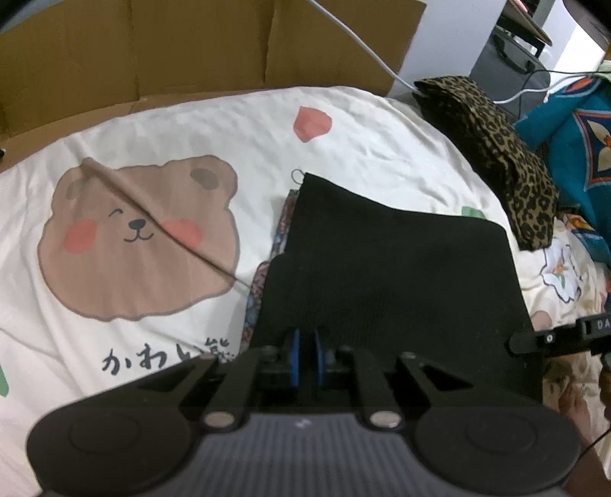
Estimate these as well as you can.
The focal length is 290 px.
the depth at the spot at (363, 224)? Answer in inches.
8.4 inches
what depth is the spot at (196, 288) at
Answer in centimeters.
18.5 centimeters
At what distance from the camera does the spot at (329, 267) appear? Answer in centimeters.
17.5 centimeters
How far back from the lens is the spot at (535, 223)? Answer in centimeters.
30.6 centimeters
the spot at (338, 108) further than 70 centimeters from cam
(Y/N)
N
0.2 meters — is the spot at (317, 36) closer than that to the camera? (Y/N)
N
